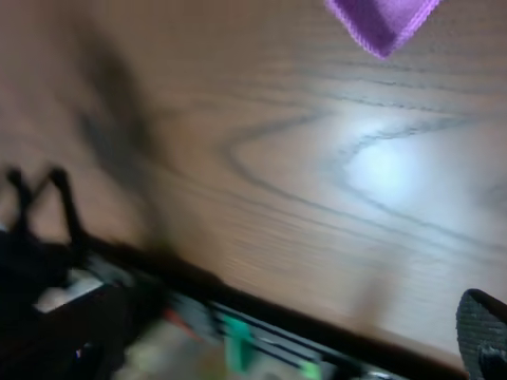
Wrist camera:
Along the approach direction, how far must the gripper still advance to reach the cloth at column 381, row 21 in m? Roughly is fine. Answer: 0.12
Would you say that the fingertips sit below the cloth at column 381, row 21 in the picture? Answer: yes
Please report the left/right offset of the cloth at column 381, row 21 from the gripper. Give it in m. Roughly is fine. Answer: 0.05 right
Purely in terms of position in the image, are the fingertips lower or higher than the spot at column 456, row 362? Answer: higher
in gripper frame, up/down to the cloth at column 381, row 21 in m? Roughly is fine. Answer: 0.08 up
